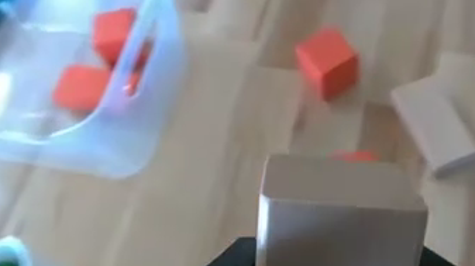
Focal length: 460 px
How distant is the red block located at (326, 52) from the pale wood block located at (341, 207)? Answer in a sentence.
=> It's about 230 millimeters.
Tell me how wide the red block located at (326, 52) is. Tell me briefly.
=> The red block located at (326, 52): about 35 millimeters.
